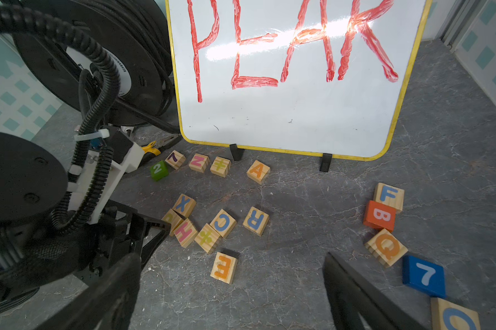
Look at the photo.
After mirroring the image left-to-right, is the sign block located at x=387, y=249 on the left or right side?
left
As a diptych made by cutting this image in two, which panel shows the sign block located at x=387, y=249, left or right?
right
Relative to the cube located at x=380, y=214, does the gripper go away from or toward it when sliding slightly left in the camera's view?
away from
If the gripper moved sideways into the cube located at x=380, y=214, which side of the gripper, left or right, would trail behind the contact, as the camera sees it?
left
